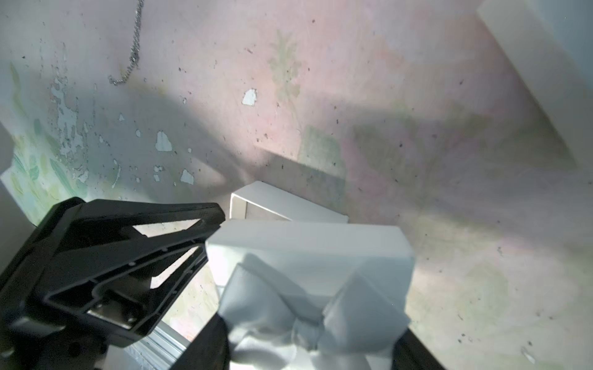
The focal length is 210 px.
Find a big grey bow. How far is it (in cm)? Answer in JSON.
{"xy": [361, 325], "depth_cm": 6.1}
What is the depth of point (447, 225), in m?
0.120
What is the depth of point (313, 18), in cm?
11.4
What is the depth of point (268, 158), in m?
0.151
